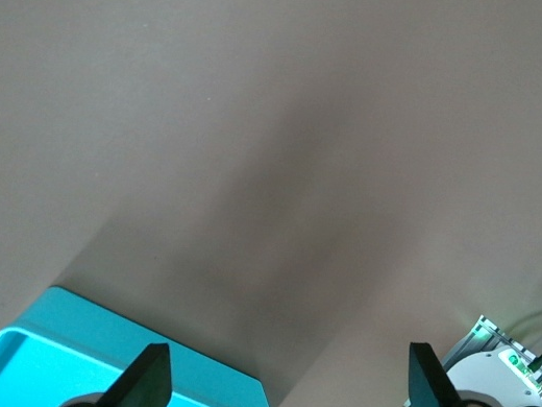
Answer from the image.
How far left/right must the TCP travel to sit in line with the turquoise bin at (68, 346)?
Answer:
Something like 22.9 centimetres left.
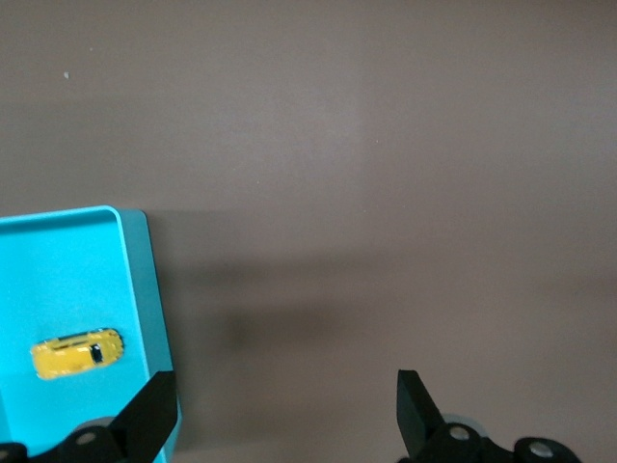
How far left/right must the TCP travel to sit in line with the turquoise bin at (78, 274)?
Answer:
Something like 29.6 centimetres left.
